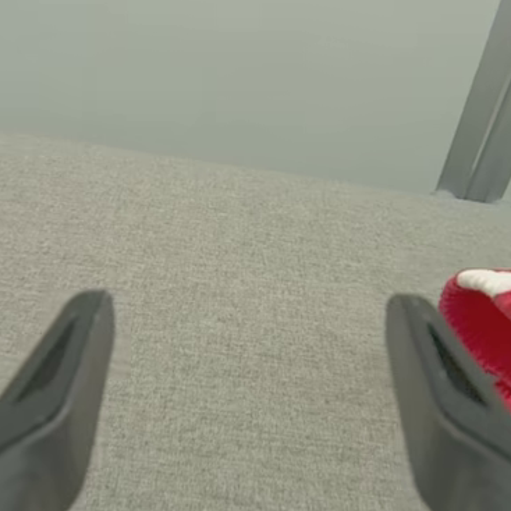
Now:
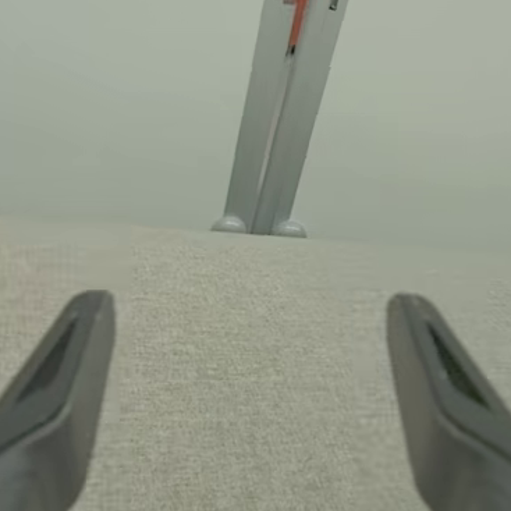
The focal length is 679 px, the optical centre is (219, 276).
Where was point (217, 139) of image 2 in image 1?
[440, 113]
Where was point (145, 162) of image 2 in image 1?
[365, 131]
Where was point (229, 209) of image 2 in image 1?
[445, 175]
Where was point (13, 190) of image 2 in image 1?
[239, 150]
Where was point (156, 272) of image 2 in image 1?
[418, 227]
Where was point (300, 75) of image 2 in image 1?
out of view
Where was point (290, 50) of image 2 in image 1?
out of view
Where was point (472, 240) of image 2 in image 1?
out of view
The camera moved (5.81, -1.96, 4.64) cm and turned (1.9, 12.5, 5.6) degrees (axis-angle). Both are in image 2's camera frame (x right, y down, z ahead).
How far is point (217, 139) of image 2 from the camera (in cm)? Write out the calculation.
Match in image 1: (440, 113)
Lens distortion: small
With the camera's turn undone = (440, 113) rotated by (-1.9, -12.5, -5.6) degrees = (269, 130)
Parallax in x = 269 - 217 = 52 px
Pixels from centre = 269 - 219 = 50 px
Depth = (focal length × move right - pixels from centre × move ahead) / parallax = (679 × 5.81 - 50 × 4.64) / 52 = (3944.99 - 232) / 52 = 3712.99 / 52 = 71.4 cm
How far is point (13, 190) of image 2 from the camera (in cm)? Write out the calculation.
Match in image 1: (239, 150)
Lens distortion: small
With the camera's turn undone = (239, 150) rotated by (-1.9, -12.5, -5.6) degrees = (78, 177)
Parallax in x = 78 - 13 = 65 px
Pixels from centre = 78 - 219 = -141 px
Depth = (focal length × move right - pixels from centre × move ahead) / parallax = (679 × 5.81 - (-141) × 4.64) / 65 = (3944.99 - (-654.24)) / 65 = 4599.23 / 65 = 70.8 cm
